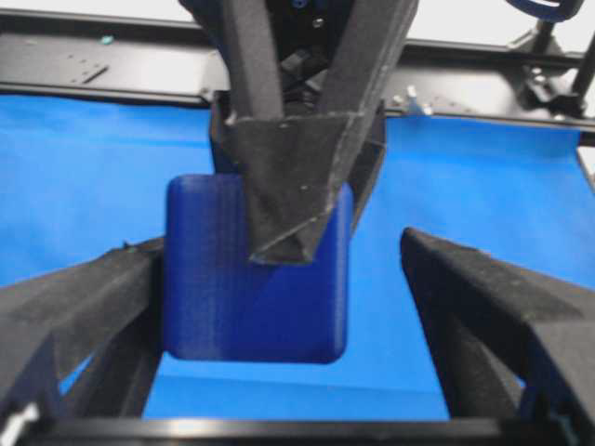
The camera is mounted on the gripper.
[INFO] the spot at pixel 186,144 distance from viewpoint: 58.1 cm
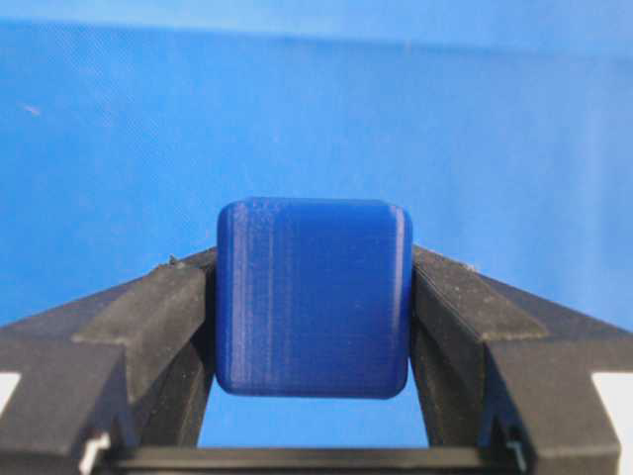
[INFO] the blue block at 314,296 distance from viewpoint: 12.6 cm
